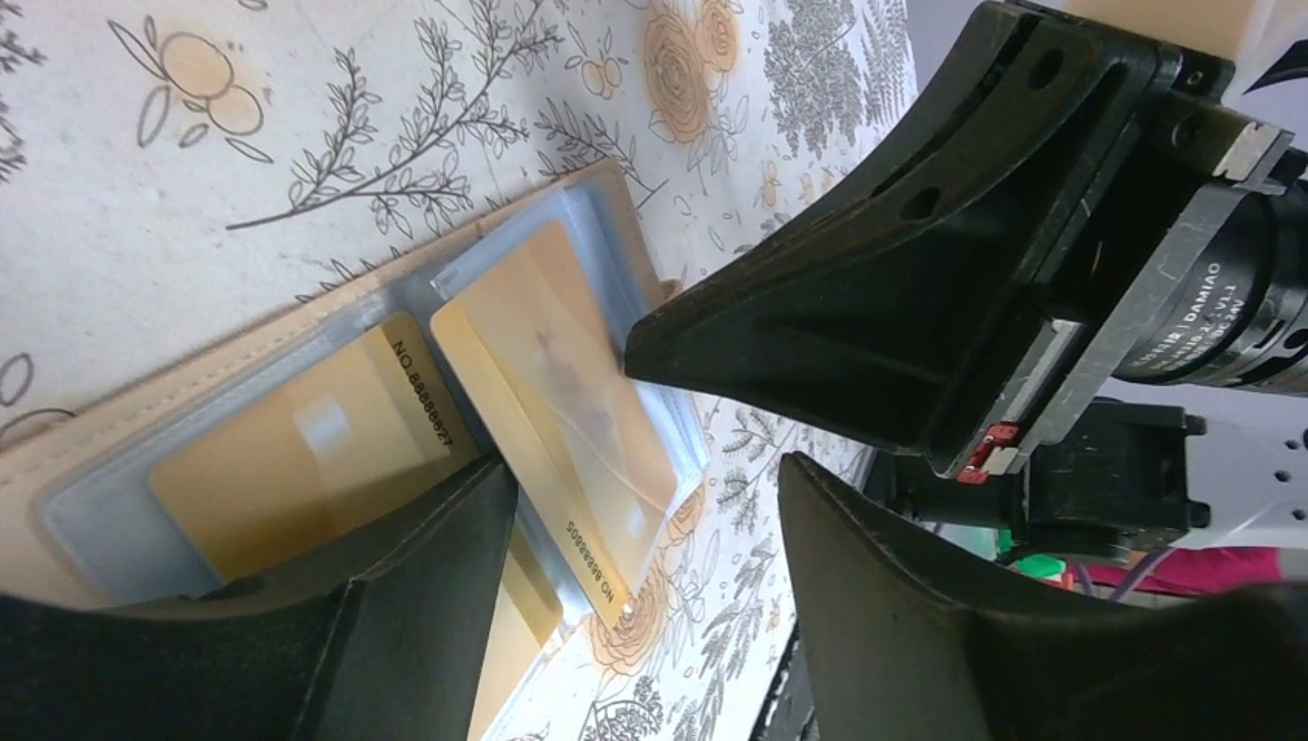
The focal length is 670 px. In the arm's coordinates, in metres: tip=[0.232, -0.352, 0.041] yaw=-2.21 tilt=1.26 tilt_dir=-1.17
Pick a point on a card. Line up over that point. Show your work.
Card: pixel (352, 439)
Going straight down, the gripper lands at: (581, 459)
Error right in the picture ≈ -0.051 m
Error up in the picture ≈ 0.005 m
Picture right, in the arm's axes = (cos(yaw), sin(yaw)) = (cos(-2.21), sin(-2.21)) = (-0.597, -0.803)
Picture up, in the arm's axes = (-sin(yaw), cos(yaw)) = (0.803, -0.597)
Move = error right * picture right + error up * picture up = -0.051 * (-0.597, -0.803) + 0.005 * (0.803, -0.597) = (0.034, 0.038) m
Target = tip + move = (0.232, -0.352) + (0.034, 0.038) = (0.266, -0.314) m
Length of the move = sqrt(0.034^2 + 0.038^2) = 0.051 m
Lined up to begin with (within 0.02 m)? 0.051 >= 0.02, so no
